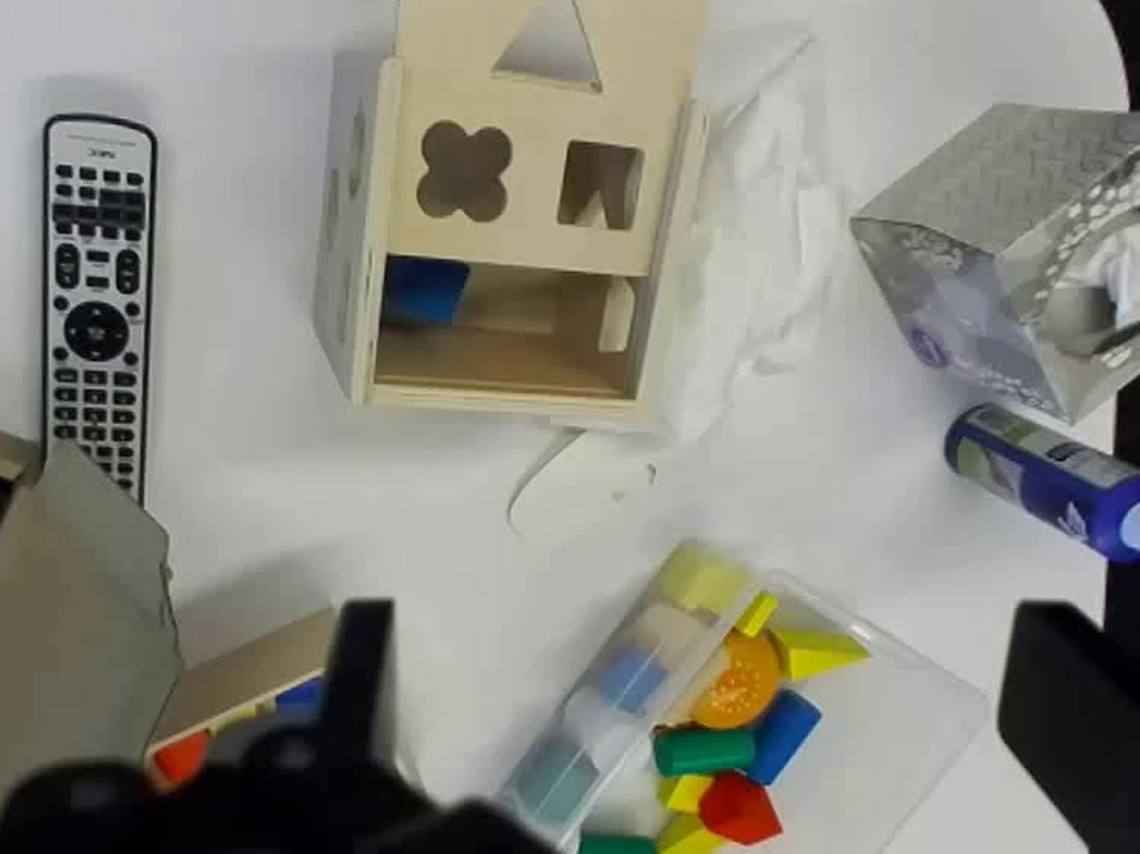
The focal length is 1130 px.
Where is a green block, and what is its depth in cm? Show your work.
Pixel: (692, 750)
Endpoints: (655, 753), (753, 747)
Size in the image = sqrt((753 - 655)^2 + (753 - 747)^2) = 98 px
True size: about 6.7 cm
Depth = focal length * true size / size in the image = 1130 * 6.7 / 98 = 77.3 cm
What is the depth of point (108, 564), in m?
0.495
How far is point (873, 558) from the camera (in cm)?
75.8
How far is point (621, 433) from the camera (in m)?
0.670
